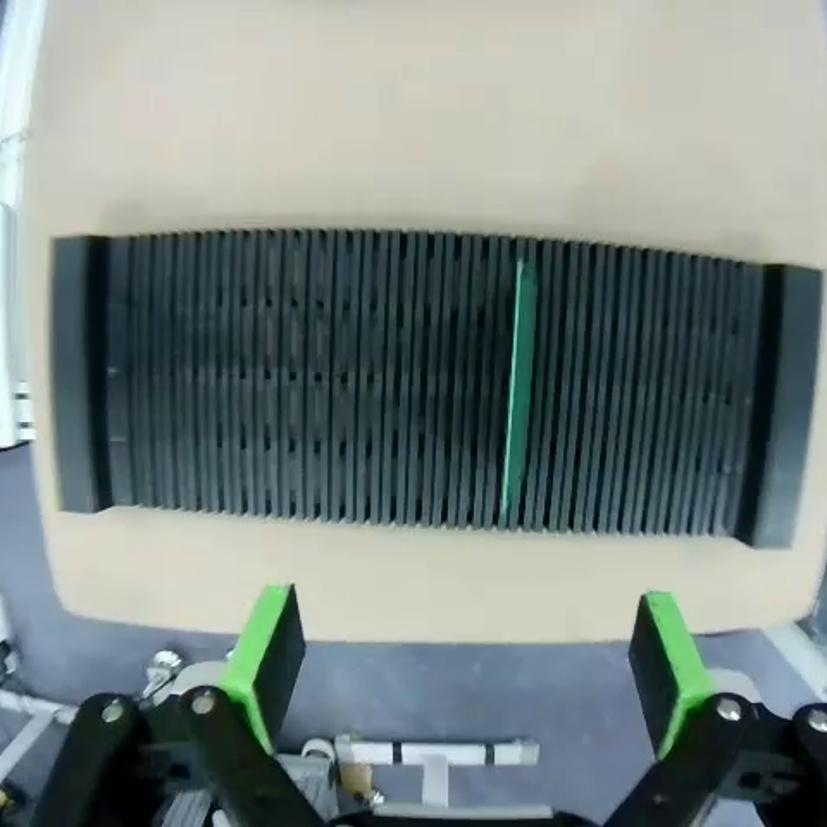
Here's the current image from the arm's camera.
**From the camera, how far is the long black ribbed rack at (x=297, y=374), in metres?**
0.360 metres

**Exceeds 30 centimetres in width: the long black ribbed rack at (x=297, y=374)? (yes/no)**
no

